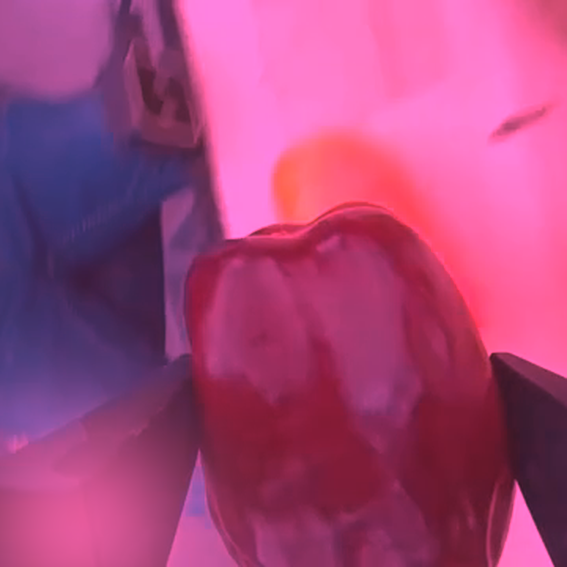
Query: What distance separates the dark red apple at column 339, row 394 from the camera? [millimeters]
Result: 82 millimetres
